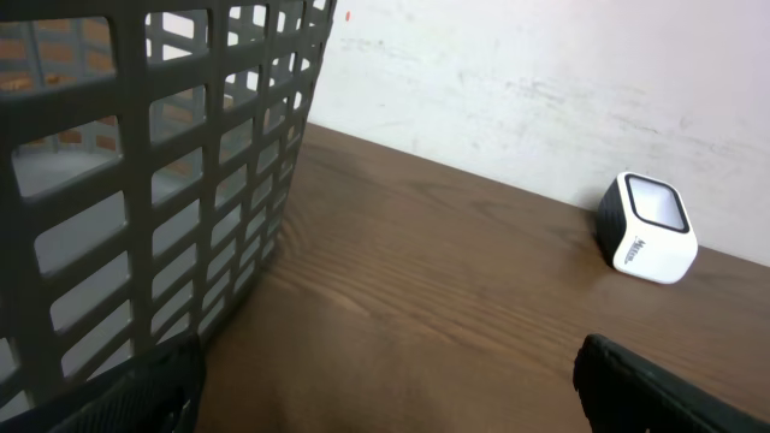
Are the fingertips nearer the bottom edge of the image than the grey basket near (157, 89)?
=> Yes.
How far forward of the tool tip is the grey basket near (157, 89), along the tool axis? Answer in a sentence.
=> Ignoring sideways offset, the grey basket near (157, 89) is ahead of the fingertips along the gripper's pointing direction by 41 mm.
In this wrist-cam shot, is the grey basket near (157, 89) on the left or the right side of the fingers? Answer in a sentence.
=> Relative to my fingers, the grey basket near (157, 89) is on my left.
